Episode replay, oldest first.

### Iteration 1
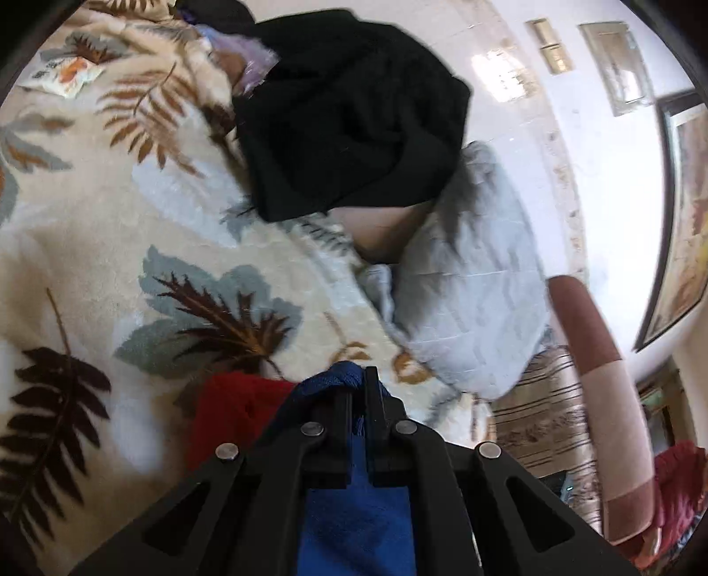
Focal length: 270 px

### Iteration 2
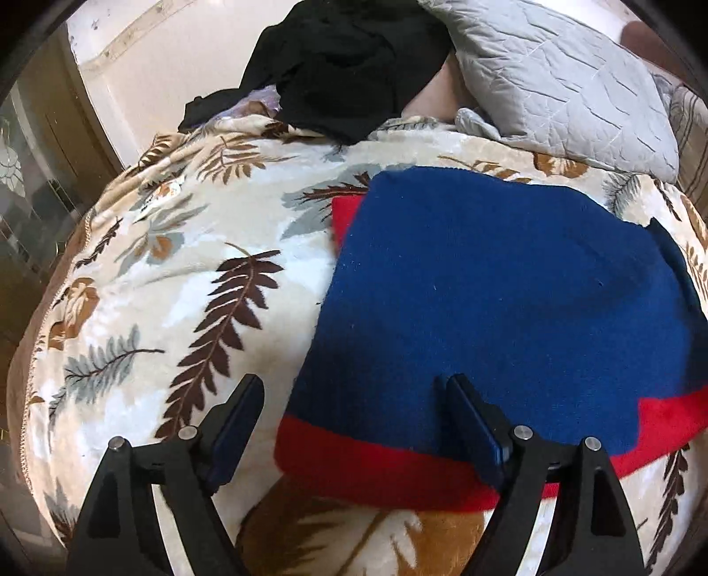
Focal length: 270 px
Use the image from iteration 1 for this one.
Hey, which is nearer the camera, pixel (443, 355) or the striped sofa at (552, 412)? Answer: Pixel (443, 355) is the nearer one.
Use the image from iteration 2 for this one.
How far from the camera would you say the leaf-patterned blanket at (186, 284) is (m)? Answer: 0.213 meters from the camera.
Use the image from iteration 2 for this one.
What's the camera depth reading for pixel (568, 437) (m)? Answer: I'd estimate 0.095 meters.
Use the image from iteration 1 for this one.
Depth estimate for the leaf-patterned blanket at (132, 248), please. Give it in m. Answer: Roughly 0.138 meters.
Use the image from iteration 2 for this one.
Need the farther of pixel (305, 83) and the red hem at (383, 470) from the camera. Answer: pixel (305, 83)
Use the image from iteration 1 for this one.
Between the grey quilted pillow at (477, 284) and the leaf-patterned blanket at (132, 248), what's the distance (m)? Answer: Approximately 0.431 meters.
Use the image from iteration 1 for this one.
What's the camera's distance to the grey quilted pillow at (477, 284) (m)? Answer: Depth: 0.395 meters.
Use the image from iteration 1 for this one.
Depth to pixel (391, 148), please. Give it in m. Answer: 0.329 meters or so.
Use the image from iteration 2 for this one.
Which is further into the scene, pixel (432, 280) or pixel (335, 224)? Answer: Pixel (335, 224) is the more distant one.
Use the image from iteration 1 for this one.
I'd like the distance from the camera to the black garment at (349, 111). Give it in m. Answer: About 0.280 meters from the camera.
